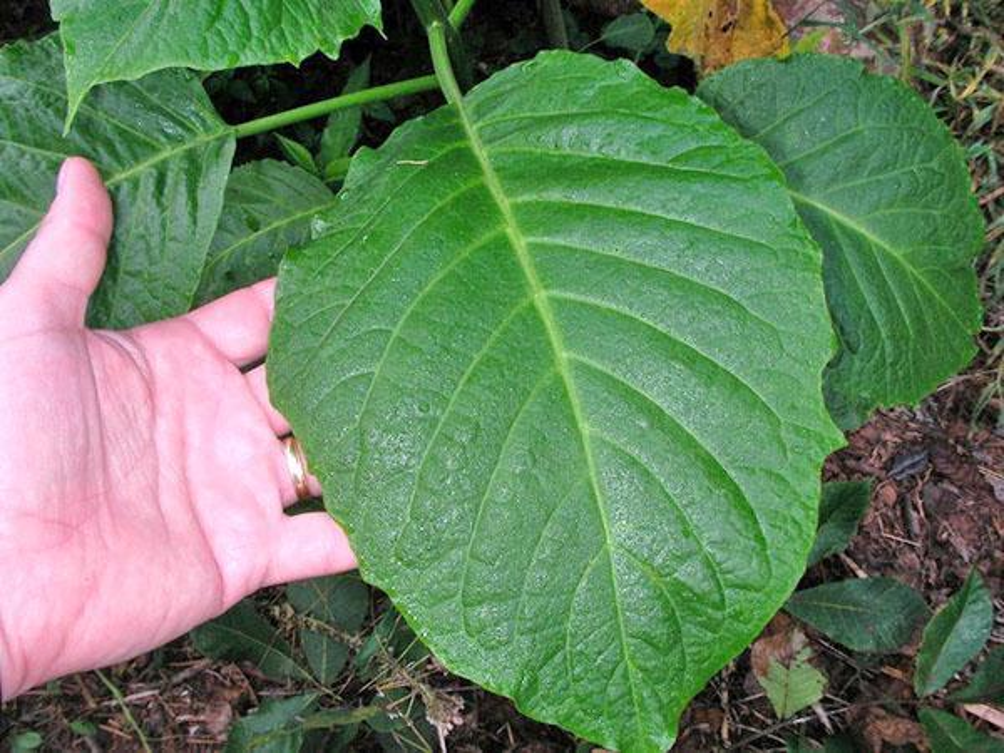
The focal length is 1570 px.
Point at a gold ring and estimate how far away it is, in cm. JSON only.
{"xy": [297, 467], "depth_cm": 52.1}
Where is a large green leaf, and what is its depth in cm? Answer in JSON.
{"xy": [870, 220], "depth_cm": 52.9}
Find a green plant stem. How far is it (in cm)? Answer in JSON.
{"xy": [335, 106], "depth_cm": 52.6}
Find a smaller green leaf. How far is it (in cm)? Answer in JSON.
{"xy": [860, 613], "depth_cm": 59.1}
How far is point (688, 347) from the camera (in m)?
0.442
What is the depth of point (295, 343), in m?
0.457
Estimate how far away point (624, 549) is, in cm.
42.8
